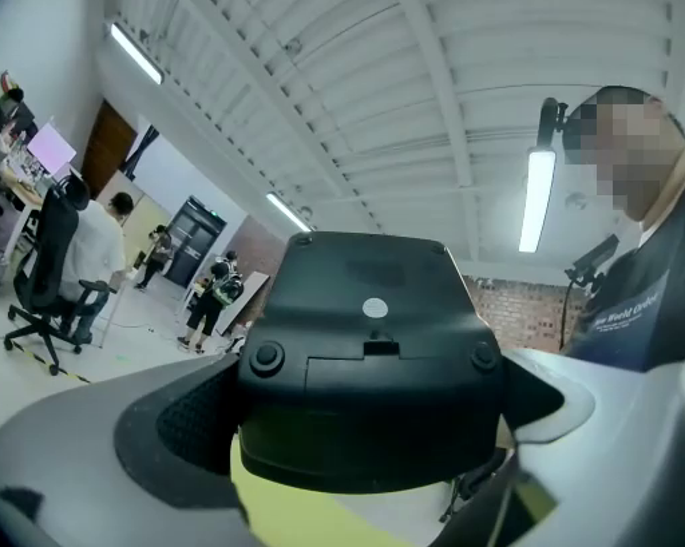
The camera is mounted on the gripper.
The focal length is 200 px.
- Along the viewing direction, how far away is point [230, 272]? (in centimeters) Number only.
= 279.0
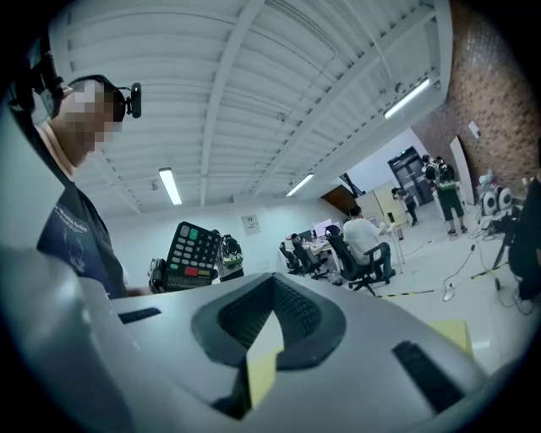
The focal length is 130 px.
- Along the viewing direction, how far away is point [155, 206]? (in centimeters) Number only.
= 273.4
